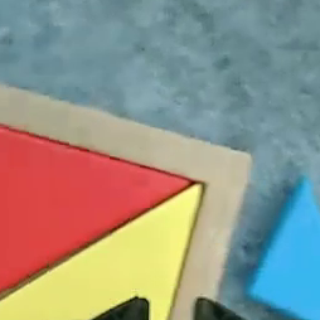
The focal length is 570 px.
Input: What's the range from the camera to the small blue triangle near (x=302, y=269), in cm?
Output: approx. 14.2 cm
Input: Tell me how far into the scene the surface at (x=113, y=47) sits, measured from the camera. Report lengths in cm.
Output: approx. 15.8 cm
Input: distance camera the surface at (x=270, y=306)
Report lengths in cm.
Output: approx. 14.1 cm
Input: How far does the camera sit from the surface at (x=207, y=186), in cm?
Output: approx. 14.4 cm
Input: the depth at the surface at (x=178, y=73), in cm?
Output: approx. 15.8 cm
